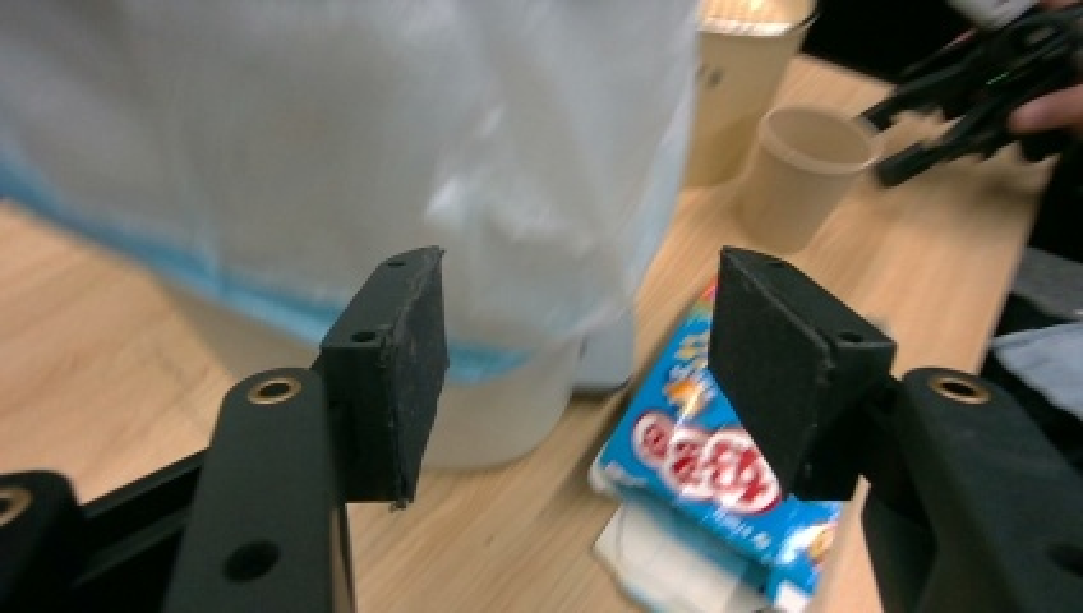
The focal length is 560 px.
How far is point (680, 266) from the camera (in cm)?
39.2
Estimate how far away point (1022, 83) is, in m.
0.376
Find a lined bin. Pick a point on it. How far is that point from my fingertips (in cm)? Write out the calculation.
Where the fingertips would meet: at (591, 316), depth ≈ 11.2 cm
Lined bin: at (384, 154), depth ≈ 12.0 cm
Forward = object depth - fingertip depth = 12.0 - 11.2 = 0.8 cm
Right of the fingertips ≈ -4.4 cm
Down from the fingertips ≈ -3.5 cm
Total distance = √(forward² + right² + down²) = √(0.8² + (-4.4)² + (-3.5)²) = 5.7 cm
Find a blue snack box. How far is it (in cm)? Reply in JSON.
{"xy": [713, 471], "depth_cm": 26.7}
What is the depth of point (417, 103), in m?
0.111
